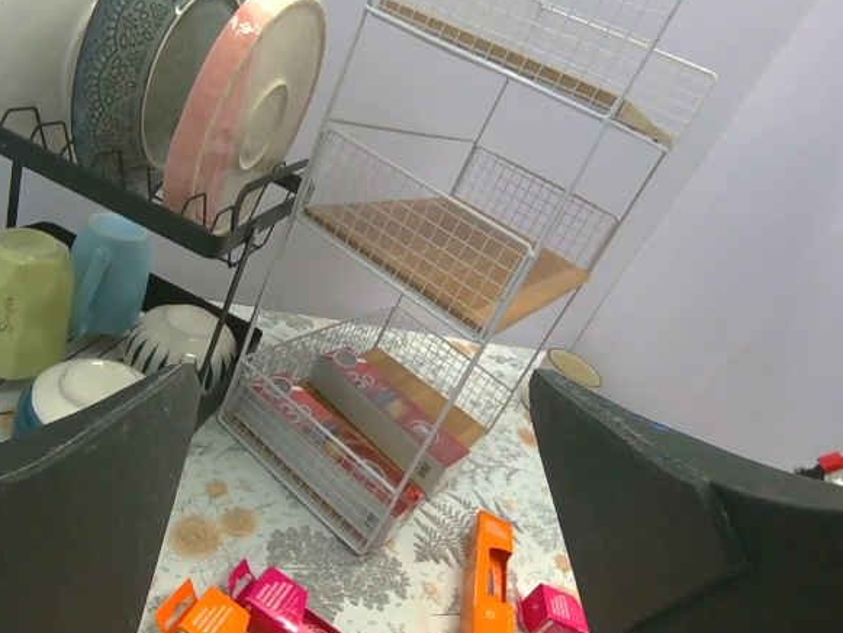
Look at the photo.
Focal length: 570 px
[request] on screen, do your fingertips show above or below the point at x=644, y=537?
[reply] In the picture, the fingertips are above the point at x=644, y=537.
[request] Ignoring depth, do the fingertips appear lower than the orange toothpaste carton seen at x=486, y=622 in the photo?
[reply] No.
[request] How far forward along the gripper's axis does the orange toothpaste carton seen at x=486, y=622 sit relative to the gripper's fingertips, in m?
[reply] 0.018 metres forward.
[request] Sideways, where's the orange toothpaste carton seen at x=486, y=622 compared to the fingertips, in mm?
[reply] From here, 98 millimetres right.
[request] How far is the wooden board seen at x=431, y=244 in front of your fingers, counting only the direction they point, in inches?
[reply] The wooden board seen at x=431, y=244: 11.2 inches.
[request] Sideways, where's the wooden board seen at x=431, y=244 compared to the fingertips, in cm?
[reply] 5.6 centimetres right or so.
